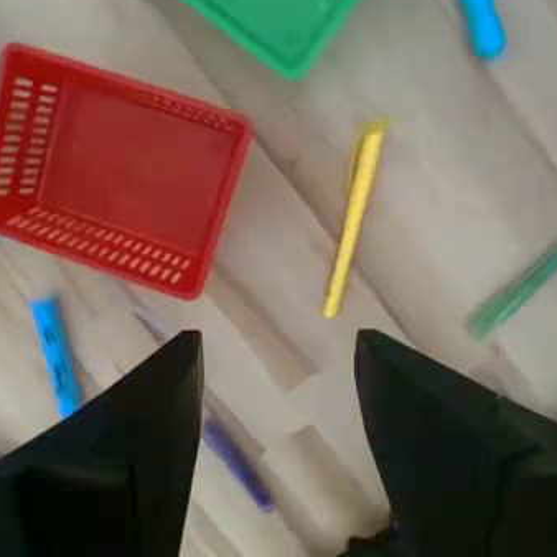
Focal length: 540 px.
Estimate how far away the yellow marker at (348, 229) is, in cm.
35.7
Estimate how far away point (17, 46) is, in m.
0.30
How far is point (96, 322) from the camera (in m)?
0.40
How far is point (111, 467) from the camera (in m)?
0.06
